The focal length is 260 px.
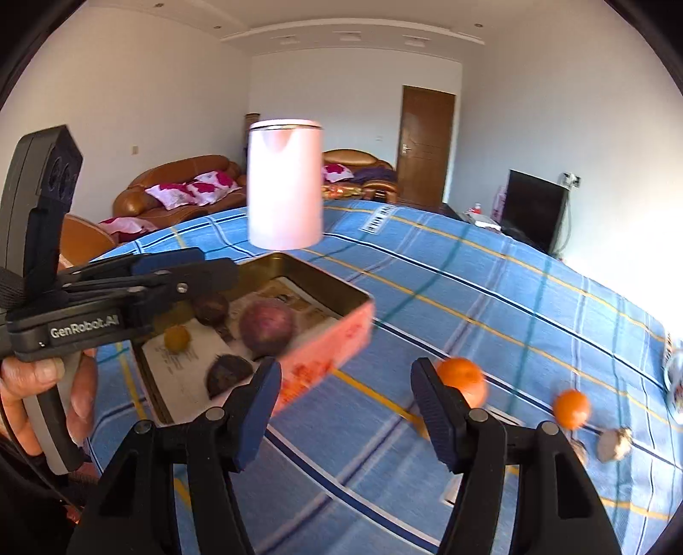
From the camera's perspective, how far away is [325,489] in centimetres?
12.9

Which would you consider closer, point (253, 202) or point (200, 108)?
point (253, 202)

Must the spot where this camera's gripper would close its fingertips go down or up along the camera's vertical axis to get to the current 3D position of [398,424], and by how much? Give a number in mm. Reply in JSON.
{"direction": "down", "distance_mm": 59}

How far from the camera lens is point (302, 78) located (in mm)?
3171

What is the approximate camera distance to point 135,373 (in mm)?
181

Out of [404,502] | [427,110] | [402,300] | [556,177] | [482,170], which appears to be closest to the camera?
[404,502]

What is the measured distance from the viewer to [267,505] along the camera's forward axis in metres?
0.116

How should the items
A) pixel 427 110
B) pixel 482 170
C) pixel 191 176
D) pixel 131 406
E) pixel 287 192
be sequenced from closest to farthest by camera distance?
pixel 131 406 → pixel 287 192 → pixel 191 176 → pixel 482 170 → pixel 427 110

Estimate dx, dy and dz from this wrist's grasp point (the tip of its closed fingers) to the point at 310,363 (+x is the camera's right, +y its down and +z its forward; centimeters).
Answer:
(-2.6, 1.4, 5.7)

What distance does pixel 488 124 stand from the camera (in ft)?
7.407

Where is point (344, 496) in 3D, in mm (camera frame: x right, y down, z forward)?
(0, 123, 125)

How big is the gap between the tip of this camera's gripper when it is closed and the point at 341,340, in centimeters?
7.8

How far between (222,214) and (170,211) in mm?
1787

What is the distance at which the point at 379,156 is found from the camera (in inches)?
150.57

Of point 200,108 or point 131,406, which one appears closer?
point 131,406

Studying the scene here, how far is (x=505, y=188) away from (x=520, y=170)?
23.0 centimetres

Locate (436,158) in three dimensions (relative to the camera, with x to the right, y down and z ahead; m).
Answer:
(1.517, -2.260, 3.753)

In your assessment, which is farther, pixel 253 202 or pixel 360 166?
pixel 360 166

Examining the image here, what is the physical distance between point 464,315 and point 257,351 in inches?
9.21

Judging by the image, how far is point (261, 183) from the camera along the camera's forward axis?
1.238ft

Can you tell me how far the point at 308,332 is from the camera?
255 millimetres

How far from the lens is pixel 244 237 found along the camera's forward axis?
0.465 meters

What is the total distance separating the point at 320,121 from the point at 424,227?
4.158 m

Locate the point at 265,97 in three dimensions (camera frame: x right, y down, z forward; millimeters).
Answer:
(-1341, -3320, 3374)

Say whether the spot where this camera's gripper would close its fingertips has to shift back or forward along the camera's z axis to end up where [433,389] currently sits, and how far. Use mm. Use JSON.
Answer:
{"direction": "back", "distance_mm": 41}

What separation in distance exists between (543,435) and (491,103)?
343.8cm

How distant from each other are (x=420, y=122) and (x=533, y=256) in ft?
13.910
